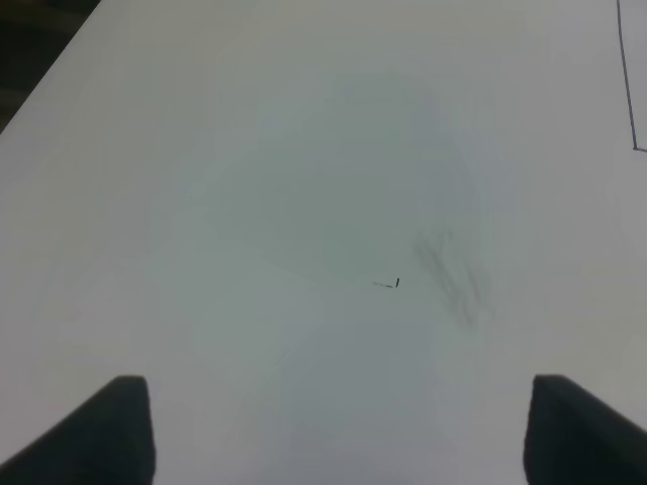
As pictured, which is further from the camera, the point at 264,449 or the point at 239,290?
the point at 239,290

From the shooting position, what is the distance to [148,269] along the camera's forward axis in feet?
1.386

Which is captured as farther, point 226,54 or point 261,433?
point 226,54

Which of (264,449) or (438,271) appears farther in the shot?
(438,271)

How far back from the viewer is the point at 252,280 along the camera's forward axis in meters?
0.424

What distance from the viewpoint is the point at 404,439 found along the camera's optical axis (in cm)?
37.5

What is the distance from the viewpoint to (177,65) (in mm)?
525

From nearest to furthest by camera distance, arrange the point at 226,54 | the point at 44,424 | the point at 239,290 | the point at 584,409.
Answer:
the point at 584,409
the point at 44,424
the point at 239,290
the point at 226,54

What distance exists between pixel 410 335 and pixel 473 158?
165 millimetres

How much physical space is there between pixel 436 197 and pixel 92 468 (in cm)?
39.9

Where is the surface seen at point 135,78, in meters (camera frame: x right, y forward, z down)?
(-0.160, 0.514, -0.140)

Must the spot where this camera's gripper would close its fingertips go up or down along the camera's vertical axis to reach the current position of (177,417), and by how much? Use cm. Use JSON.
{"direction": "down", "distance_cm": 7.3}

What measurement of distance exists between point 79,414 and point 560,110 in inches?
19.98

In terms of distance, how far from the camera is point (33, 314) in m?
0.398

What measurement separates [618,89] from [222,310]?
399 millimetres

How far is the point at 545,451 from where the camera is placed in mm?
114

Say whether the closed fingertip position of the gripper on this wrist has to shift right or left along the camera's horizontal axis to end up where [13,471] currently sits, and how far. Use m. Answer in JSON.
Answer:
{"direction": "left", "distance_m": 0.047}

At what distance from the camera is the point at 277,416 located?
1.236 feet

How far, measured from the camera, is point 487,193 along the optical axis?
0.473m

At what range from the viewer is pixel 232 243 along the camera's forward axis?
43.8 cm

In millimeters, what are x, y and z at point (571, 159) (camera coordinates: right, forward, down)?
(196, 498, -70)

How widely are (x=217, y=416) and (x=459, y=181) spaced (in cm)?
25.1

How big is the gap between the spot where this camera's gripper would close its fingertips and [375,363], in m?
0.280

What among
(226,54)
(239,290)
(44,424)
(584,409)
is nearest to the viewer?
(584,409)

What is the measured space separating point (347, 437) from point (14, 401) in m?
0.200

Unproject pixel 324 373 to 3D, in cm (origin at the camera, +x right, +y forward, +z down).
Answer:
(-0.3, 39.3, 8.1)

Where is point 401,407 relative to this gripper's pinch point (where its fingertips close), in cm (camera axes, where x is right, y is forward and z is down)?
(4.3, 26.1, 7.1)
